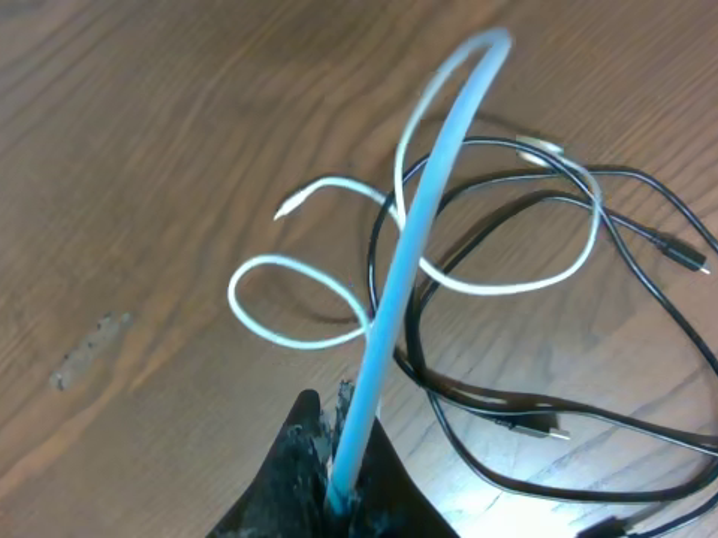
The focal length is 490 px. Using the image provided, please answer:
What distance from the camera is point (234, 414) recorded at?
0.333 m

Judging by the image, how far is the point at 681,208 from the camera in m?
0.310

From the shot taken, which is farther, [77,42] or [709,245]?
[77,42]

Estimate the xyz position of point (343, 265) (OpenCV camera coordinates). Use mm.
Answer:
(-11, -2, 326)

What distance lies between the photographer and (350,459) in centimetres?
6.9

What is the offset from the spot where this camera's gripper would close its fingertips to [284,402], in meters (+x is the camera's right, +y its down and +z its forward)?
(-0.043, 0.057, 0.236)

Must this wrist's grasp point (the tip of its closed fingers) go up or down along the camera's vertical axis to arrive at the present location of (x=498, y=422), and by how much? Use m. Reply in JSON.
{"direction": "down", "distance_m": 0.064}

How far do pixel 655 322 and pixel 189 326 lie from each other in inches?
11.95

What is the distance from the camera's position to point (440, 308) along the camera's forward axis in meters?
0.323

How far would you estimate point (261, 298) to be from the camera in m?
0.330

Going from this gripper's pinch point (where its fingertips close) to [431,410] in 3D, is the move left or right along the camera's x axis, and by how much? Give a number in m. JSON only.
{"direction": "right", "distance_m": 0.055}

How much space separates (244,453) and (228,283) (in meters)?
0.120

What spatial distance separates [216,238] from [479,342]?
0.624 feet

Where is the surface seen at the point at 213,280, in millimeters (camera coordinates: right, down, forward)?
(-102, 8, 332)

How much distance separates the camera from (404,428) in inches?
12.81

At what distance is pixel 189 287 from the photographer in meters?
0.334

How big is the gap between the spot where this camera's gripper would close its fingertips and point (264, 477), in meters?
0.030

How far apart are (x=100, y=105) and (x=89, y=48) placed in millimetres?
43

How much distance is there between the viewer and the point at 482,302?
1.052 feet

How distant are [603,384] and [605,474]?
5.7 centimetres

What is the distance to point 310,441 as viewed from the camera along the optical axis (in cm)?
7.5

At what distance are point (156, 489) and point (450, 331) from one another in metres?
0.237

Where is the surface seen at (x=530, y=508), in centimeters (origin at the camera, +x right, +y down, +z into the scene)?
(11.0, 15.5, 32.1)
